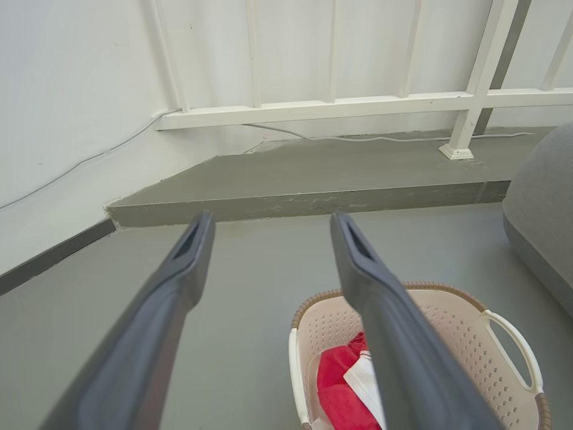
**Is pixel (253, 353) more in the foreground than pixel (461, 184)?
[a] No
[b] Yes**
[b] Yes

**Nearer to camera: pixel (136, 346), or pixel (562, 395)?
[a] pixel (562, 395)
[b] pixel (136, 346)**
[b] pixel (136, 346)

**Looking at this photo, what's the depth of pixel (30, 197)?
[a] 10.9in
[b] 22.8in
[c] 2.5in
[d] 5.2in**
[b] 22.8in

**Work out how far pixel (136, 346) is from pixel (562, 395).
[a] 26.3in
[b] 40.8in
[c] 16.9in
[d] 10.9in**
[a] 26.3in

**Depth of pixel (6, 343) from the viewer?
[a] 20.6in
[b] 43.6in
[c] 92.3in
[d] 195.5in**
[a] 20.6in

**What is the depth value of pixel (356, 147)?
[a] 144.1in
[b] 37.6in
[c] 73.6in
[d] 282.1in**
[b] 37.6in

**Could you work out the distance between pixel (461, 184) and pixel (6, 343)?
[a] 43.3in
[b] 29.7in**
[a] 43.3in

